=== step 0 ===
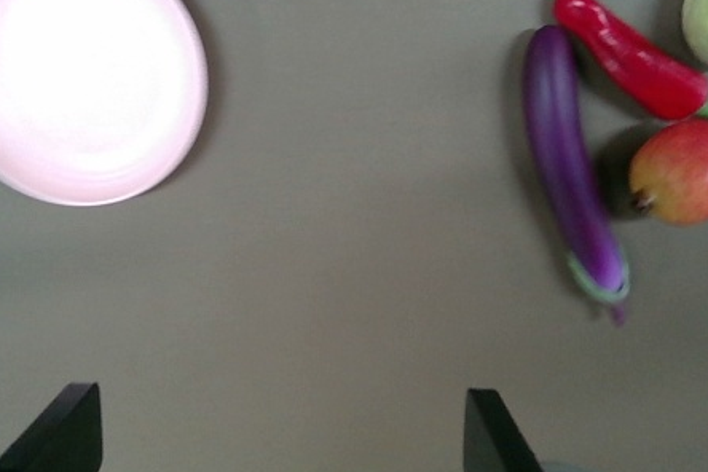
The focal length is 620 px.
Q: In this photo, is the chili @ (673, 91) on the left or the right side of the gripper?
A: Right
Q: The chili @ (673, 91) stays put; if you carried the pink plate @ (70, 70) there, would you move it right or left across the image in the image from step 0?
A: Right
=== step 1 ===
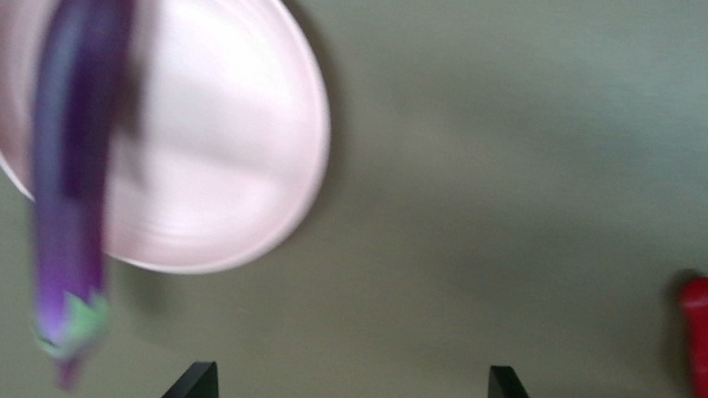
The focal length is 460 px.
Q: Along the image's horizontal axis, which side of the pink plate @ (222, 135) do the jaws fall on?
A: Right
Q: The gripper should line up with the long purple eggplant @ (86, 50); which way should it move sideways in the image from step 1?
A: Left
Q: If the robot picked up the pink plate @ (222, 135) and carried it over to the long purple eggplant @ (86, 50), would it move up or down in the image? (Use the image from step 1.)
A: Up
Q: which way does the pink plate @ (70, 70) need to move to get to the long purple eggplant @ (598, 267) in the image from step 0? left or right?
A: Right
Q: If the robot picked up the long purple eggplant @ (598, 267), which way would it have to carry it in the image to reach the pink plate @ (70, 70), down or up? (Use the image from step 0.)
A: Up
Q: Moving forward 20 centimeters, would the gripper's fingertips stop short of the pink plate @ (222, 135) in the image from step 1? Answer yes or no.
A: No
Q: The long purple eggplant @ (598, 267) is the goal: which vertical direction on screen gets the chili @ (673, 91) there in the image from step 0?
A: Down
